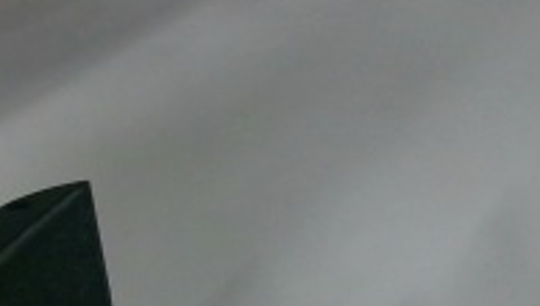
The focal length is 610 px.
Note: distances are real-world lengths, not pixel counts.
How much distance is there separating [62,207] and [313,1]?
0.11 metres

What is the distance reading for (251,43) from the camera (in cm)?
16.8

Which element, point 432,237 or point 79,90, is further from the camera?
point 79,90

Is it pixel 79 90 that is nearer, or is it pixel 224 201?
pixel 224 201

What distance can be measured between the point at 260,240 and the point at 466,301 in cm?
4.6

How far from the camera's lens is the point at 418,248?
0.13m

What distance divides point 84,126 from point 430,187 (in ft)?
0.27

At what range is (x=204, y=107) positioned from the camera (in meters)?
0.15

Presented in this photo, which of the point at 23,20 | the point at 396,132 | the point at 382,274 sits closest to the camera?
the point at 382,274

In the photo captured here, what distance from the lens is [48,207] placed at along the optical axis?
3.34 inches

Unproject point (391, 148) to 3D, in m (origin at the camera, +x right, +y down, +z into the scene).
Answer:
(0.030, -0.001, 0.146)

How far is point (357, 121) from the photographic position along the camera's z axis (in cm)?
15.2

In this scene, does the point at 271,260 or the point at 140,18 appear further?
the point at 140,18

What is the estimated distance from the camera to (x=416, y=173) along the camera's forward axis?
14.2cm

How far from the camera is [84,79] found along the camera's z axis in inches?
6.34

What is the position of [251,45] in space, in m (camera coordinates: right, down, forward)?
(-0.004, -0.028, 0.167)

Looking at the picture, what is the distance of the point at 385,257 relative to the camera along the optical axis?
0.13 meters

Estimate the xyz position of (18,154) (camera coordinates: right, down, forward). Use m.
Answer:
(-0.058, 0.001, 0.148)

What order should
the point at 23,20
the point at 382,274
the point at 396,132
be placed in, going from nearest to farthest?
the point at 382,274 → the point at 396,132 → the point at 23,20

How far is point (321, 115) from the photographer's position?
0.15 metres

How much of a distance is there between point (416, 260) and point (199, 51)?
0.262 ft

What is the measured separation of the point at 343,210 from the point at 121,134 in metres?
0.06

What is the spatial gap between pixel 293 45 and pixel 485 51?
53mm
